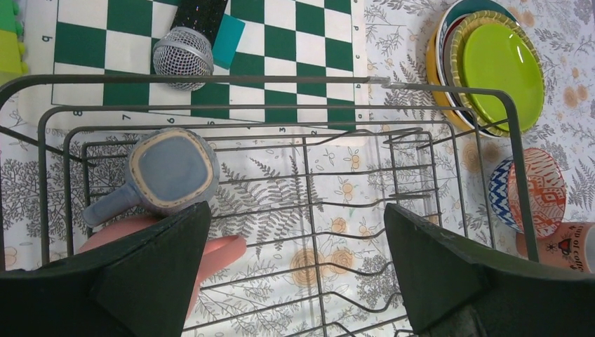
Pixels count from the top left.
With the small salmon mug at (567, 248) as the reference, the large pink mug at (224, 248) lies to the left in the picture.
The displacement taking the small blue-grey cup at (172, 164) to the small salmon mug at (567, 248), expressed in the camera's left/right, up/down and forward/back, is 411 millimeters to the right, 101 millimeters down and 199 millimeters forward.
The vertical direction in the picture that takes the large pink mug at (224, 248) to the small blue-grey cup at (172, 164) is up.
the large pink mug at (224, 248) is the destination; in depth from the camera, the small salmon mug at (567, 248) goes closer
